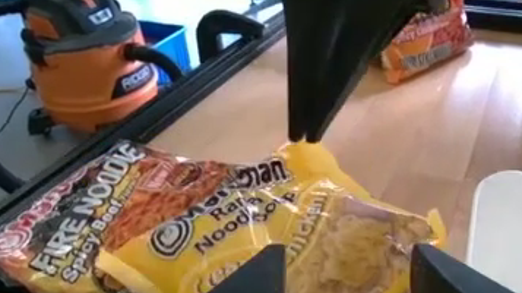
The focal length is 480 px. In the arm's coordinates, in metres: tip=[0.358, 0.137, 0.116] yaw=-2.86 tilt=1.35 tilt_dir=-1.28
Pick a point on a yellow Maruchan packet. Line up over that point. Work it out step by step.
Yellow Maruchan packet: pixel (287, 201)
Going straight down, the gripper lands: below the image
Error right in the image ≈ -0.020 m
Error up in the image ≈ 0.115 m
Image right, in the arm's axes = (cos(yaw), sin(yaw)) = (cos(-2.86), sin(-2.86)) = (-0.961, -0.278)
Image up, in the arm's axes = (-sin(yaw), cos(yaw)) = (0.278, -0.961)
Move = error right · image right + error up · image up = -0.020 · (-0.961, -0.278) + 0.115 · (0.278, -0.961) = (0.051, -0.105) m
New position = tip + move = (0.358, 0.137) + (0.051, -0.105) = (0.409, 0.032) m
Length of the move = √(0.051² + (-0.105)²) = 0.117 m
Lined up before the move (within 0.02 m)? 0.117 ≥ 0.02, so no
